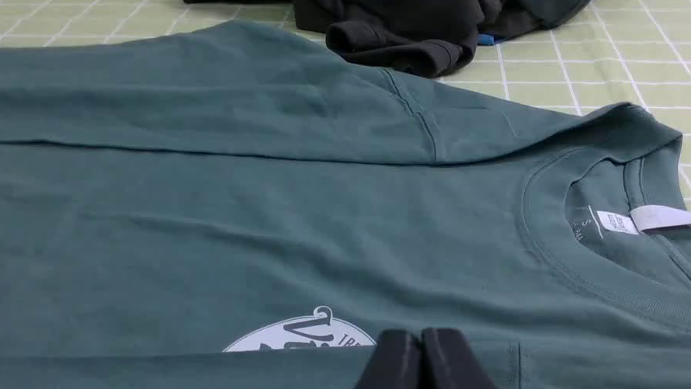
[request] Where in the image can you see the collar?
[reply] (600, 290)
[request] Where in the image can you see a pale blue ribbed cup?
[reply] No pale blue ribbed cup visible.
